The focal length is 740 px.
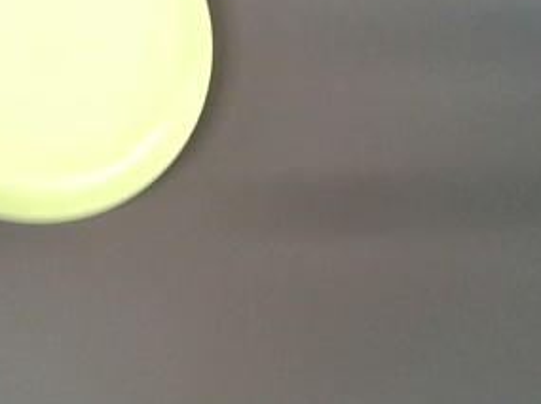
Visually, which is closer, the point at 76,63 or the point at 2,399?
the point at 76,63

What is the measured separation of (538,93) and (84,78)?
0.243m

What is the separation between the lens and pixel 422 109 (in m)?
0.404

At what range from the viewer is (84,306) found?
0.428 meters

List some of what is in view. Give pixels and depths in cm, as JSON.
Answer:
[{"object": "yellow plate", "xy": [23, 35], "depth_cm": 36.6}]

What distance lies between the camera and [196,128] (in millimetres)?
396

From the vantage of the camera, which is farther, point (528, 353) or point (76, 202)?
point (528, 353)

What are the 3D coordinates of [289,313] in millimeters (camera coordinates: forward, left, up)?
(442, -10, -66)

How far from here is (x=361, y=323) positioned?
0.449 m

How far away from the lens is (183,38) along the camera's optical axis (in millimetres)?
370

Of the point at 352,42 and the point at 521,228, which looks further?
the point at 521,228

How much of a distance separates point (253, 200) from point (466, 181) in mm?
119

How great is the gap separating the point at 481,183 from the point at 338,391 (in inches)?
6.10

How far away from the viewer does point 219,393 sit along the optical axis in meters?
0.458

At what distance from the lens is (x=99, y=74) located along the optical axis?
37.8 centimetres

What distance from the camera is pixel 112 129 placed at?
0.389m

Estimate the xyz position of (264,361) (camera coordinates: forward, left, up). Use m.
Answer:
(0.453, 0.004, -0.097)

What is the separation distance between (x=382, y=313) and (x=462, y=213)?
0.250ft
